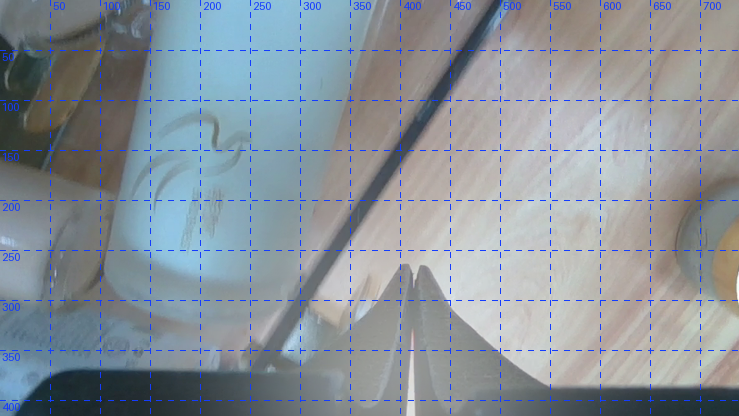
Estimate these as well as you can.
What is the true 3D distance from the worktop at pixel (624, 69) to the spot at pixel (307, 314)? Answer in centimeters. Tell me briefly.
Approximately 18 cm.

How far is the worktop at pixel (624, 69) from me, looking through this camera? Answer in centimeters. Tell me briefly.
Depth: 22 cm.

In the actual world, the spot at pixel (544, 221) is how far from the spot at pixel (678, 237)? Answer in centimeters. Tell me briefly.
About 6 cm apart.

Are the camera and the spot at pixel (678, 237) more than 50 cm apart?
Nope.

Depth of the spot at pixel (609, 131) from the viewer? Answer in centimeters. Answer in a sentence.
That's 23 cm.

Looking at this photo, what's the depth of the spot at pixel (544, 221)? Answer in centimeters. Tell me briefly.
Looks like 24 cm.

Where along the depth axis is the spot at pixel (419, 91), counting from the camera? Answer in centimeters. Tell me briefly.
Maybe 23 cm.

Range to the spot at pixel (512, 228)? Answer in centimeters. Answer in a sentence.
Its depth is about 24 cm.

